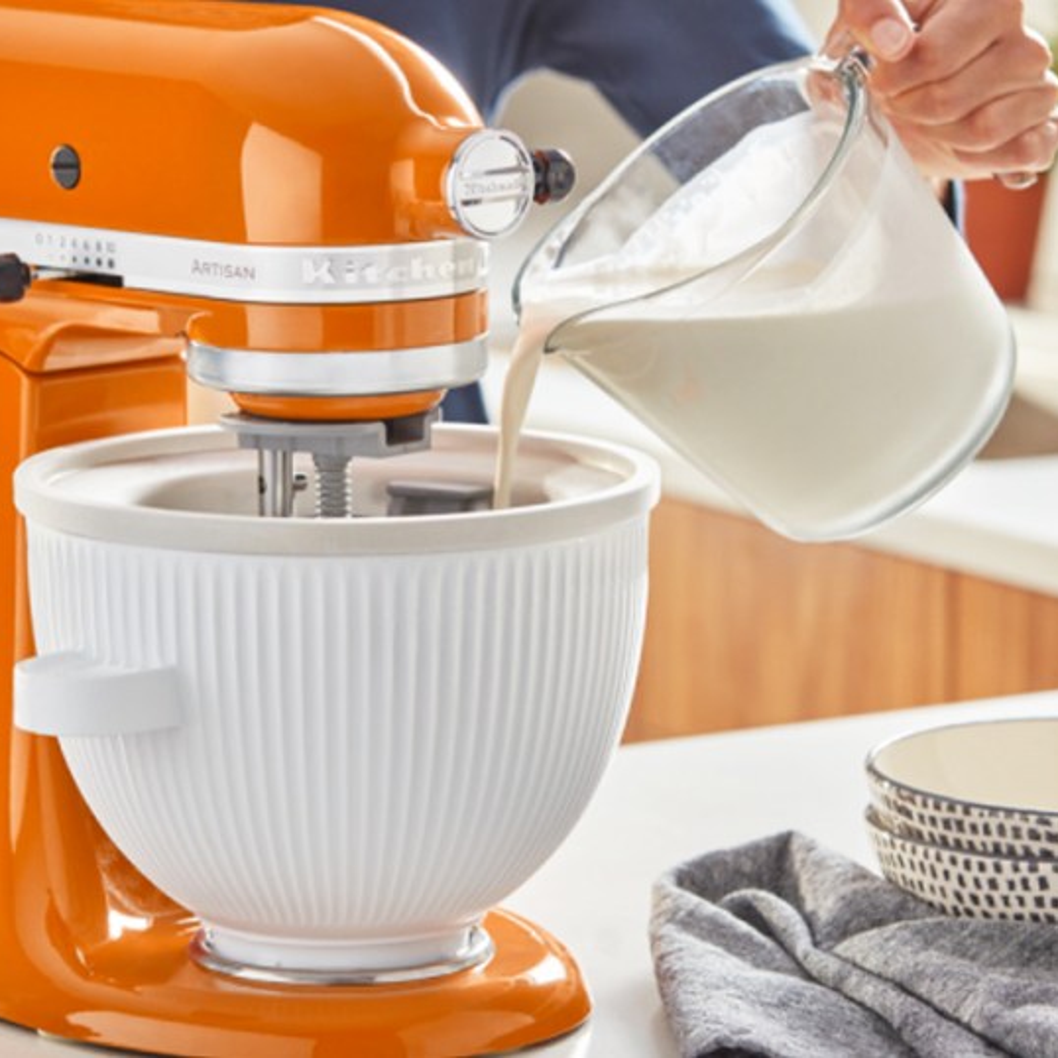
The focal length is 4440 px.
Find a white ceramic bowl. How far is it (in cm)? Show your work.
Pixel: (337, 687)
Opposite edges: (22, 669), (626, 701)
Apparent size = √((626 − 22)² + (701 − 669)²) = 605 px
Physical size ≈ 21.0 cm
Distance = focal length × physical size ÷ apparent size = 4440 × 21.0 ÷ 605 = 154.1 cm
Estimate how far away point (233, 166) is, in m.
1.541
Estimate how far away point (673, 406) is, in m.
1.584
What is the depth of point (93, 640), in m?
1.554
